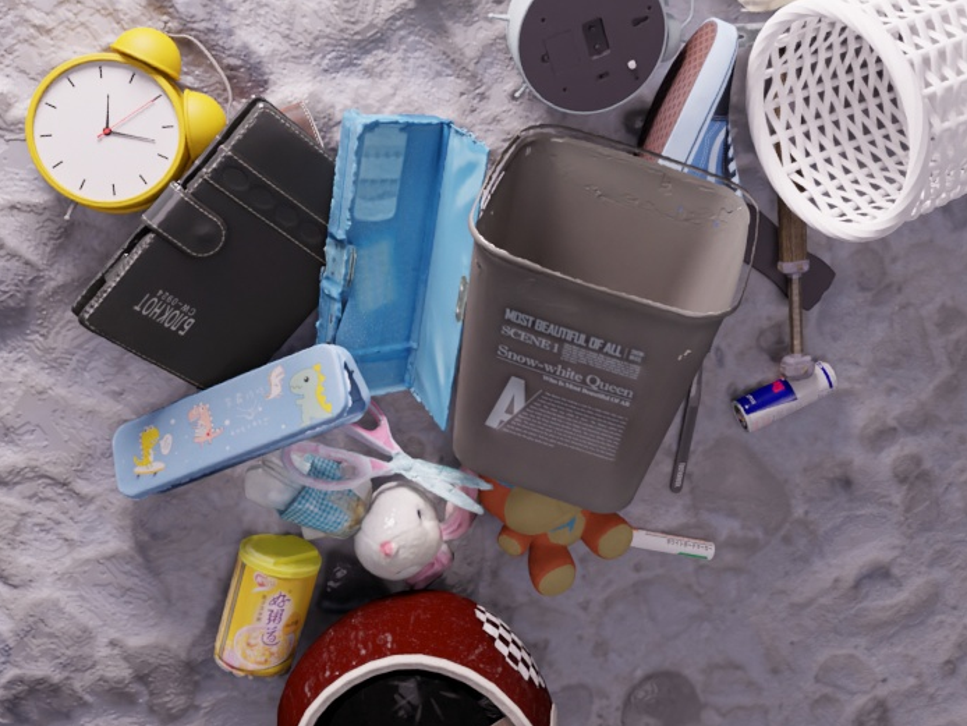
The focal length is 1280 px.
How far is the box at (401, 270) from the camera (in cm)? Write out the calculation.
Edge pixels: (418, 116), (375, 396)
Actual span ≈ 21.5 cm
Span in pixels = √((418 − 375)² + (396 − 116)²) = 283 px
Distance = focal length × actual span ÷ span in pixels = 1280 × 21.5 ÷ 283 = 97.2 cm
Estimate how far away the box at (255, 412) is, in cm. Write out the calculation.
Edge pixels: (114, 467), (362, 375)
Actual span ≈ 20.2 cm
Span in pixels = √((362 − 114)² + (467 − 375)²) = 265 px
Distance = focal length × actual span ÷ span in pixels = 1280 × 20.2 ÷ 265 = 97.6 cm
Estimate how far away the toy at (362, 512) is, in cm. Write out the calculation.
Edge pixels: (261, 460), (450, 565)
Actual span ≈ 17.6 cm
Span in pixels = √((450 − 261)² + (565 − 460)²) = 216 px
Distance = focal length × actual span ÷ span in pixels = 1280 × 17.6 ÷ 216 = 104.3 cm
